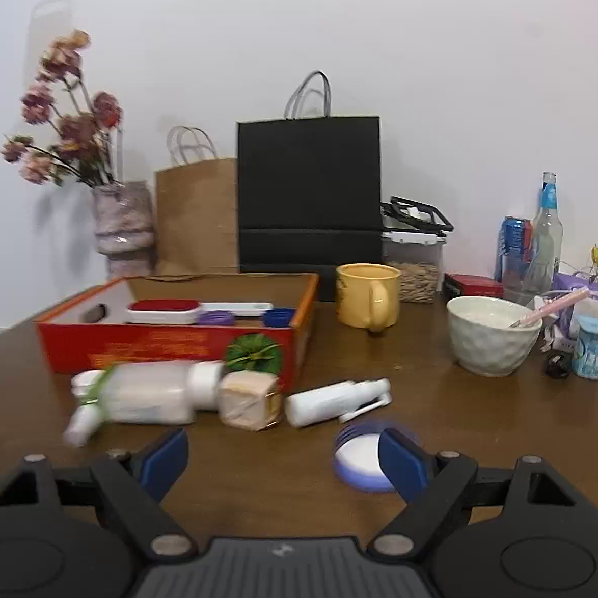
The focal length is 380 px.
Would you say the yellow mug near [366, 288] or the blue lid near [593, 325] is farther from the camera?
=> The yellow mug.
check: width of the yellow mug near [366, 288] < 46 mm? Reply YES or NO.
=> NO.
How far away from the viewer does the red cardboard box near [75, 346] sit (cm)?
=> Approximately 39.8 cm.
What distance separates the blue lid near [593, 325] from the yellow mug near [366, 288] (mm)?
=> Approximately 313 mm.
